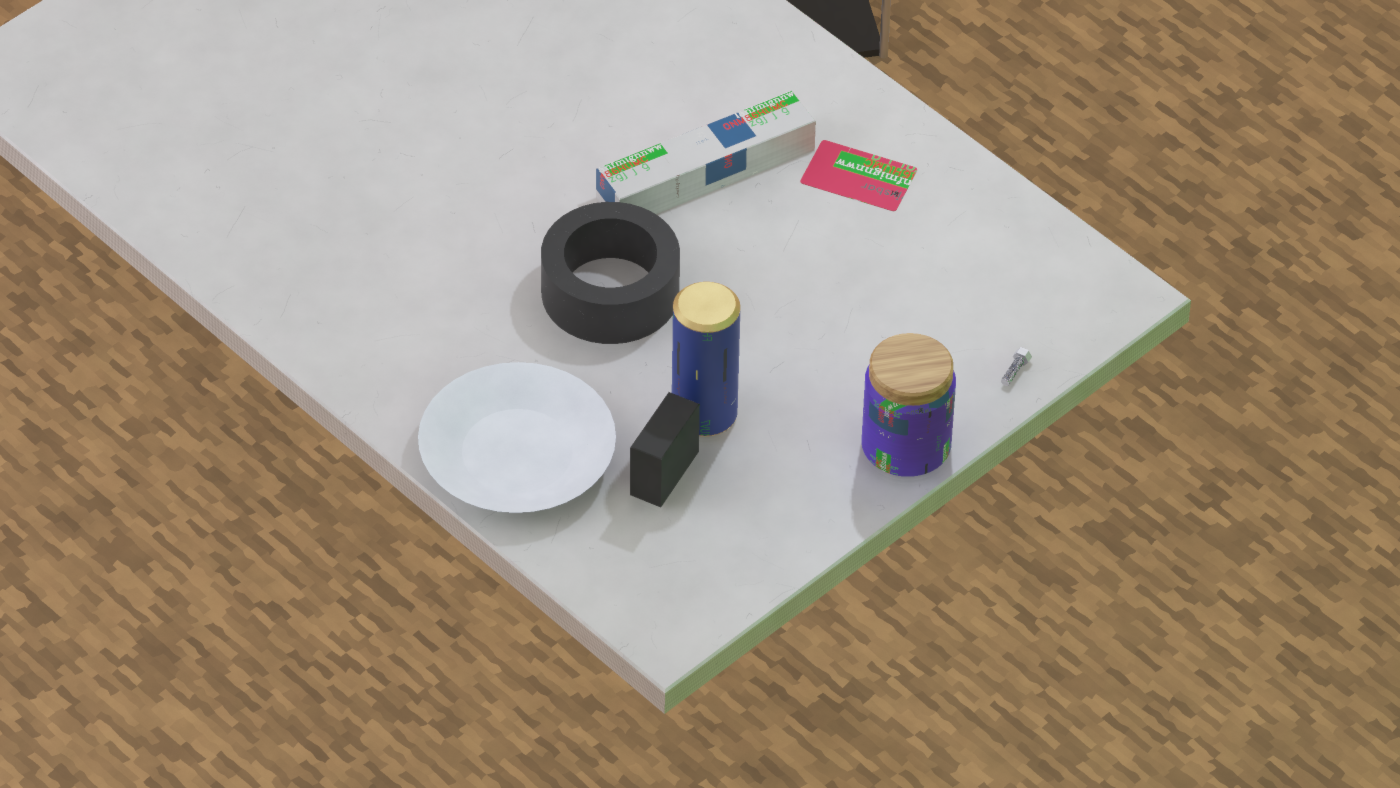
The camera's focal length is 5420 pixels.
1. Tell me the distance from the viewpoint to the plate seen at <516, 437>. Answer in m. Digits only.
4.32
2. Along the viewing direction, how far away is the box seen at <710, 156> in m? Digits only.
4.49
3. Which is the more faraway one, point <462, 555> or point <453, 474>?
point <462, 555>
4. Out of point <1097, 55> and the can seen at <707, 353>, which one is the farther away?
point <1097, 55>
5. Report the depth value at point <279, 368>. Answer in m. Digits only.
4.38
